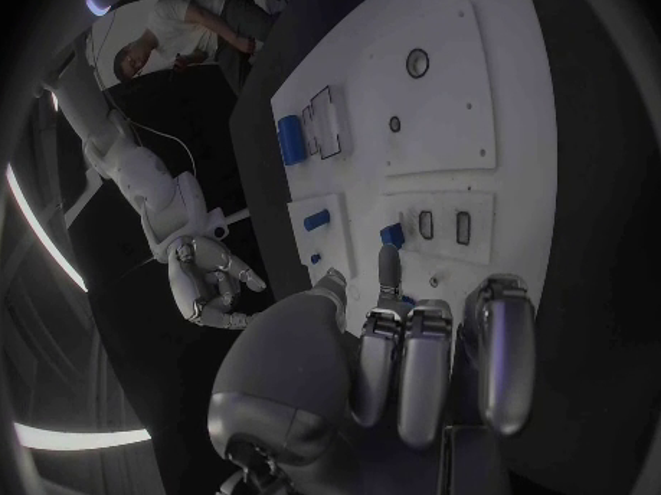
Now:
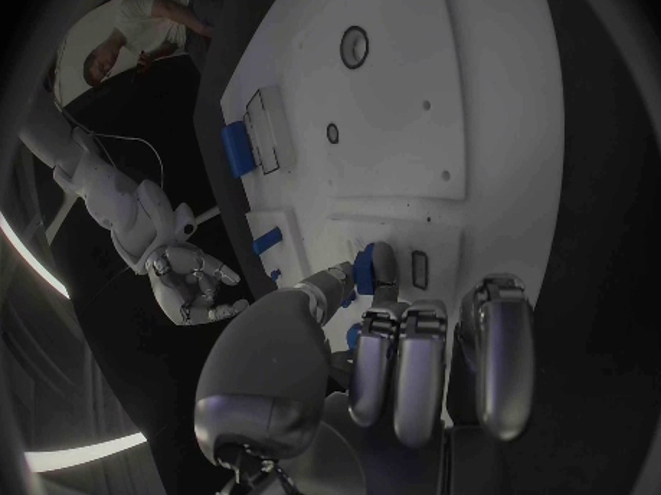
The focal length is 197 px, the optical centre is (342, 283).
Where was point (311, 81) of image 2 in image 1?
[377, 84]
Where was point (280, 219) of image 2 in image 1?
[330, 201]
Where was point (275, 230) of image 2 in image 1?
[324, 212]
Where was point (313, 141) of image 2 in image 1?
[374, 131]
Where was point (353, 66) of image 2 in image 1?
[416, 76]
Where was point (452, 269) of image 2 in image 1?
[489, 225]
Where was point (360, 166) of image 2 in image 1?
[416, 149]
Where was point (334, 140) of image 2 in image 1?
[396, 129]
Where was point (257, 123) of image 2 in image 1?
[319, 114]
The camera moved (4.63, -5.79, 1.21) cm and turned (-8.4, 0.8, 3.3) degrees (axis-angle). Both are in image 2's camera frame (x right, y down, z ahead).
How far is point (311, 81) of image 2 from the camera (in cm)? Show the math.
Match in image 1: (377, 84)
Lens distortion: too large to triangulate
Depth by eye ≈ 11.9 cm
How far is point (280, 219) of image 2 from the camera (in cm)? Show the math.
Match in image 1: (330, 201)
Lens distortion: too large to triangulate
Depth by eye ≈ 21.3 cm
